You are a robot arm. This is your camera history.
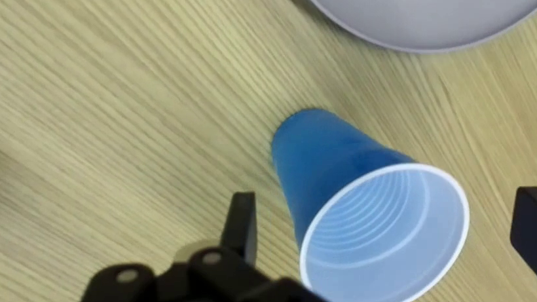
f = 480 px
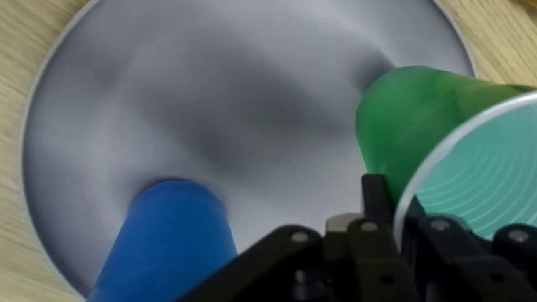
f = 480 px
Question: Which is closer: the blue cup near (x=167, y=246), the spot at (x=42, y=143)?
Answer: The blue cup near (x=167, y=246)

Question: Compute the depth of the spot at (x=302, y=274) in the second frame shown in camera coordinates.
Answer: Approx. 118 mm

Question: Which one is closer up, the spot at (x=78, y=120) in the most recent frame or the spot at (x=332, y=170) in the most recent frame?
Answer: The spot at (x=78, y=120) in the most recent frame

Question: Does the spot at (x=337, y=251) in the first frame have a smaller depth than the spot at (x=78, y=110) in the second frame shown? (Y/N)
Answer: N

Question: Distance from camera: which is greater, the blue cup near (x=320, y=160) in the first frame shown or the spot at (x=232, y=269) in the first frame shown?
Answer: The blue cup near (x=320, y=160) in the first frame shown

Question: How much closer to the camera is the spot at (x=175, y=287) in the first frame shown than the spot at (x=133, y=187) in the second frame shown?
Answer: 166 mm

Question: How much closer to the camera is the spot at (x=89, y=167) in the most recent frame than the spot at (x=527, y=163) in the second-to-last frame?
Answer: 143 mm

